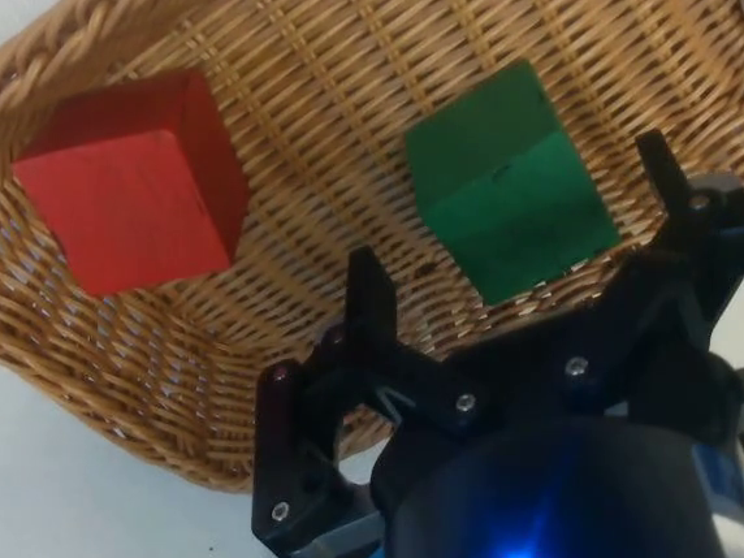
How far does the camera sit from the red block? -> 9 inches
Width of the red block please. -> 3 inches
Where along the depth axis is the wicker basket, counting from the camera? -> 11 inches
